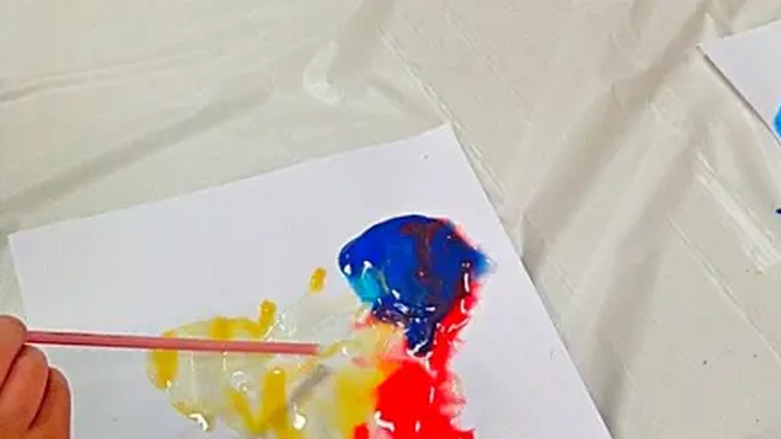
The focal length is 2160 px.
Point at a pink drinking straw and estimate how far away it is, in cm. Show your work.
Position in the image: (171, 345)
Opposite edges: (29, 338), (316, 349)
Apparent size = sqrt((316 - 29)^2 + (349 - 338)^2) = 287 px
True size ≈ 13.1 cm
Distance = focal length * true size / apparent size = 2160 * 13.1 / 287 = 98.6 cm
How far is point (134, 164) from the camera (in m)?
1.08
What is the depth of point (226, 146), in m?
1.09
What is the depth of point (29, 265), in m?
1.04
